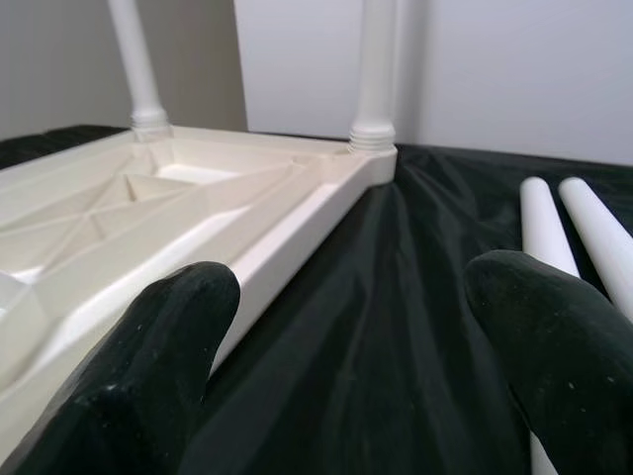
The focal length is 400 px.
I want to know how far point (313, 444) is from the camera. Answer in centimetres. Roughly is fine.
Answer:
~18 cm
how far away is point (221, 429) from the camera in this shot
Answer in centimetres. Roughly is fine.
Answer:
~19 cm
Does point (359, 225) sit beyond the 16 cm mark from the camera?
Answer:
Yes
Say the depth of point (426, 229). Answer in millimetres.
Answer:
~368 mm
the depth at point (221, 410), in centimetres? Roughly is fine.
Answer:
~20 cm
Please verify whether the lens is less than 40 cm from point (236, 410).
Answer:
Yes
